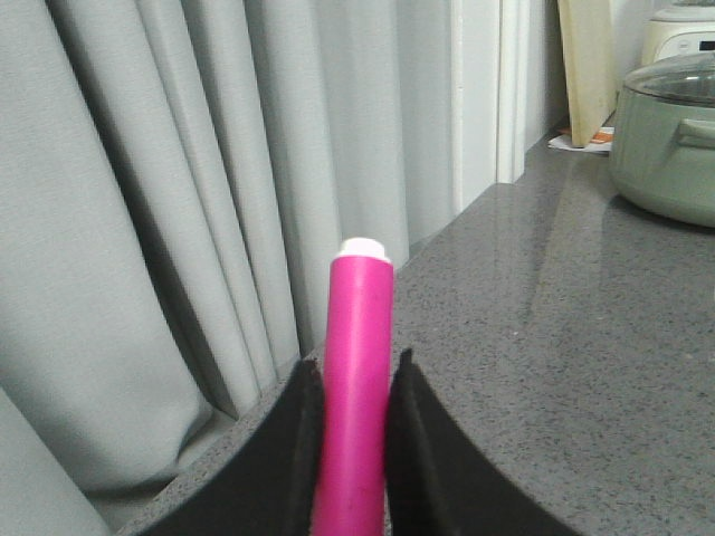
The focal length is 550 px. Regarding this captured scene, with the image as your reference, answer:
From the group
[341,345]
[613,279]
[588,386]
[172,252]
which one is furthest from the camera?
[613,279]

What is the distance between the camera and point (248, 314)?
0.38 metres

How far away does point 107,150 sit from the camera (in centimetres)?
30.3

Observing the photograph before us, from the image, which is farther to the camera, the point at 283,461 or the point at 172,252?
the point at 172,252

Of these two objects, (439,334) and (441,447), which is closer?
(441,447)

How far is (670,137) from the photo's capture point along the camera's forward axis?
533 millimetres

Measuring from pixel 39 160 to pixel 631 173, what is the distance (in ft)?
1.80

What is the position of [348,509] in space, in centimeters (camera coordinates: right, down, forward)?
(-0.2, 4.6, 9.6)

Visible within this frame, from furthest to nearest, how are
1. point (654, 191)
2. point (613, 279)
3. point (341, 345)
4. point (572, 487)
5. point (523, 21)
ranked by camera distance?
1. point (523, 21)
2. point (654, 191)
3. point (613, 279)
4. point (572, 487)
5. point (341, 345)

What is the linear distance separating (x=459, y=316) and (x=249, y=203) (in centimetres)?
19.8

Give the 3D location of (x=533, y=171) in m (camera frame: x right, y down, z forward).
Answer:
(0.235, -0.100, 0.743)

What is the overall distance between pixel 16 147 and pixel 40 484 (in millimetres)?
162

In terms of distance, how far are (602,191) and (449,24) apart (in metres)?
0.27

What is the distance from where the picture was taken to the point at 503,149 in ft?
2.30

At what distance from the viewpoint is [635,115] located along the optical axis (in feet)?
1.88

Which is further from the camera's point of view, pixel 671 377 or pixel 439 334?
pixel 439 334

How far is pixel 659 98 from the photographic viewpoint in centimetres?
53.6

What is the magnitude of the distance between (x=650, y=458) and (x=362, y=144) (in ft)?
1.09

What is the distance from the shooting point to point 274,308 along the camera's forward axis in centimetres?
41.4

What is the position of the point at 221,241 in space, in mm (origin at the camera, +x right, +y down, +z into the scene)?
(-84, -3, 340)

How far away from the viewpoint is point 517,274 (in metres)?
0.51

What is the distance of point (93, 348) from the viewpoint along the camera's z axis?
31.3cm

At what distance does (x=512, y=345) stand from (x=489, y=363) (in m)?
0.03
